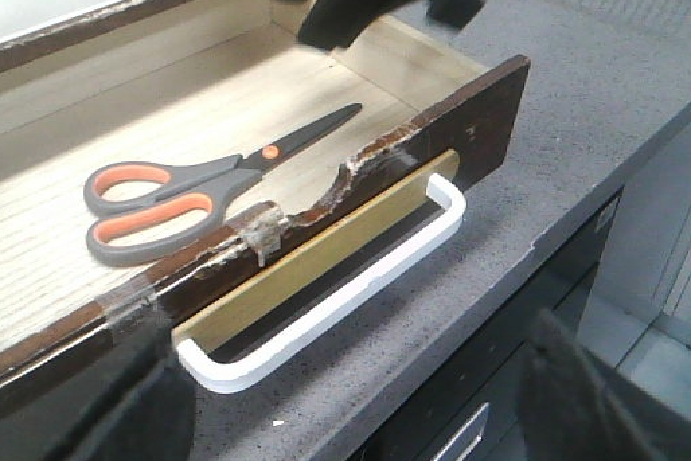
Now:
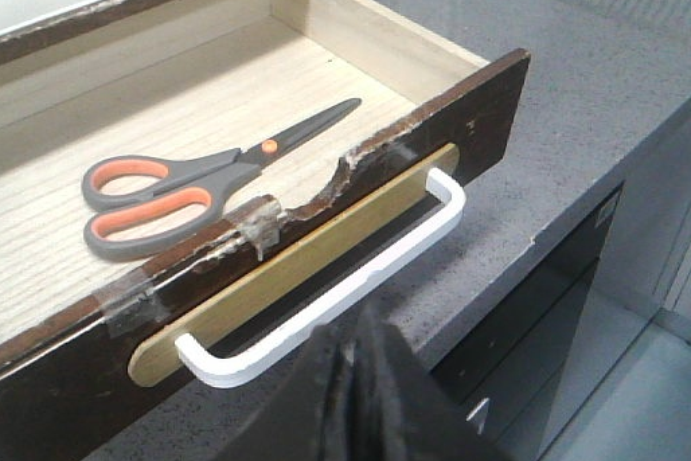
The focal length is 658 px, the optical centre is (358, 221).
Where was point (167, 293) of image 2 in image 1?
[169, 299]
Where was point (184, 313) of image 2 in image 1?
[186, 319]
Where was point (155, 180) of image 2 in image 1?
[156, 186]
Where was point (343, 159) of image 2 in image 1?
[344, 165]
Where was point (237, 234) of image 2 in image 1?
[238, 240]
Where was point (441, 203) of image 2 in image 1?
[441, 209]
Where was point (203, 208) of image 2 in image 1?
[205, 214]
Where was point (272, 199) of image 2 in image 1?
[273, 205]
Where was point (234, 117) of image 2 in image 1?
[235, 123]
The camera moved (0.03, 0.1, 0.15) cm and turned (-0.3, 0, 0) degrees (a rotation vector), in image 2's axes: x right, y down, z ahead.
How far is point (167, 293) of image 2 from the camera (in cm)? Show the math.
Match in image 1: (169, 299)
Lens distortion: small
With the camera's turn undone = (169, 299) rotated by (0.3, 0, 0) degrees = (169, 296)
Parallax in y = 296 - 293 = 3 px, too small to triangulate
Depth by eye: about 25.2 cm
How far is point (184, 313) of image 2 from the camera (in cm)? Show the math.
Match in image 1: (186, 319)
Lens distortion: small
With the camera's turn undone = (186, 319) rotated by (0.3, 0, 0) degrees = (186, 315)
Parallax in x = 186 - 184 = 2 px, too small to triangulate
Depth by eye: about 26.7 cm
